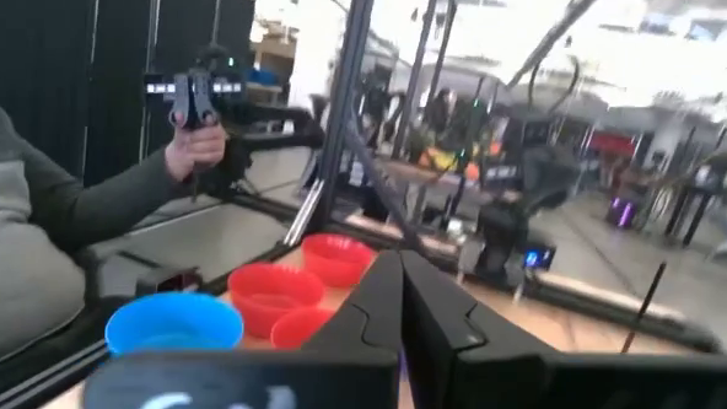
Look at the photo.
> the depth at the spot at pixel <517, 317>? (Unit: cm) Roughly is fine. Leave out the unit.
73
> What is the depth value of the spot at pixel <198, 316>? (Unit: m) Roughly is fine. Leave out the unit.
0.48
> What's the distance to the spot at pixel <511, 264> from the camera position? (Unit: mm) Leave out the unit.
784
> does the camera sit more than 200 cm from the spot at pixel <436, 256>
no
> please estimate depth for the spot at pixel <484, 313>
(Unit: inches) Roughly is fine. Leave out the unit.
3
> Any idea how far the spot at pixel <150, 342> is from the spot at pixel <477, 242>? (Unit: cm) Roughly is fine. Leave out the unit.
60
